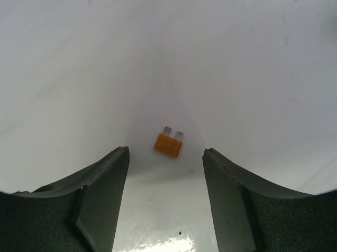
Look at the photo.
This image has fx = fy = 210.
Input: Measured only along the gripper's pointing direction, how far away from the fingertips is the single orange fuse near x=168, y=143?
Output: around 0.7cm
